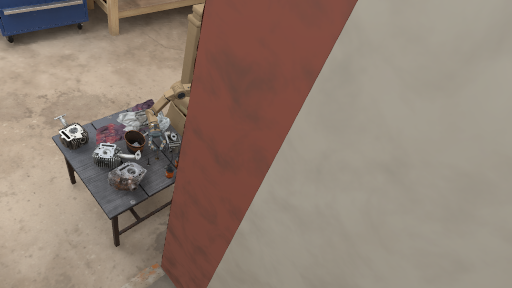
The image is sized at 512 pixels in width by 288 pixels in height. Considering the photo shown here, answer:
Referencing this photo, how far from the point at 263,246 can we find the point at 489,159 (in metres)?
0.686

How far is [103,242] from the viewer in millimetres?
1954

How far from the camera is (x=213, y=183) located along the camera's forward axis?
1063mm

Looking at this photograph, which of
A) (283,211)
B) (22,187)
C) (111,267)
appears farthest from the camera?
(22,187)

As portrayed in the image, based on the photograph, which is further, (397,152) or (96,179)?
(96,179)

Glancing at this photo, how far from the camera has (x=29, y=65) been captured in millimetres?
2653

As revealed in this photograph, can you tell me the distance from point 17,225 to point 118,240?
574 mm

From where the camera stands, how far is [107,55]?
9.754ft

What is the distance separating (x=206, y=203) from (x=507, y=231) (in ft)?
2.860

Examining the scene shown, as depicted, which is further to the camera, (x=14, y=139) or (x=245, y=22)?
(x=14, y=139)

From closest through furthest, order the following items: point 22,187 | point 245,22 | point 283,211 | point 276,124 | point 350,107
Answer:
1. point 350,107
2. point 245,22
3. point 276,124
4. point 283,211
5. point 22,187

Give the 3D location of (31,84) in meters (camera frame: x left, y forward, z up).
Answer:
(1.726, 2.539, 0.458)

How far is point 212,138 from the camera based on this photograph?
95.4 centimetres

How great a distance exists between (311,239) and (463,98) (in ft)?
1.633

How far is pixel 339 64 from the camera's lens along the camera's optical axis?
0.565 metres

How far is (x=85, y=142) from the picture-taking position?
70.63 inches

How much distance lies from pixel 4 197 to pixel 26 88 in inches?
37.30

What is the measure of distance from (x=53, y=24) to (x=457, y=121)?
3.235 meters

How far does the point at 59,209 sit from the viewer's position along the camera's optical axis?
6.578 ft

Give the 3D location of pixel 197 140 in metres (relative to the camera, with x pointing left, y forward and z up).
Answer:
(0.181, 1.021, 0.011)

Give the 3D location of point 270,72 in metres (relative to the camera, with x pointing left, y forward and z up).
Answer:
(-0.030, 0.686, 0.148)

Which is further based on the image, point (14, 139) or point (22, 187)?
point (14, 139)

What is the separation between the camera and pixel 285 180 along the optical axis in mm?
798
